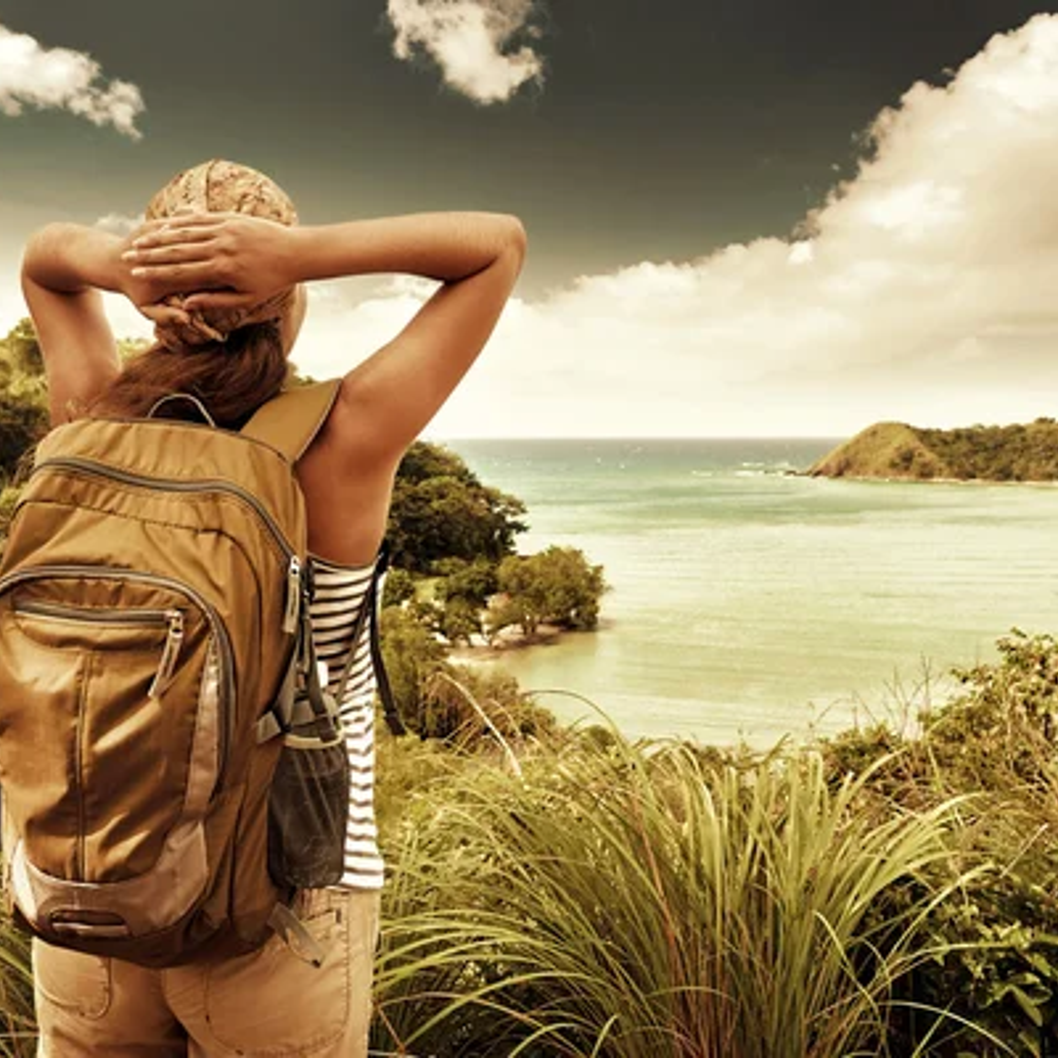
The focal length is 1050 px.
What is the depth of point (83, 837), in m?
0.910
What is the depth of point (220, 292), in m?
1.019
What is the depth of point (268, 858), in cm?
101.3
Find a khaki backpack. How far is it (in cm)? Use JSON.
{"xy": [146, 678], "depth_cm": 90.7}
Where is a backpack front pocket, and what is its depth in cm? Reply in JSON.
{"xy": [107, 744], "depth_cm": 89.6}
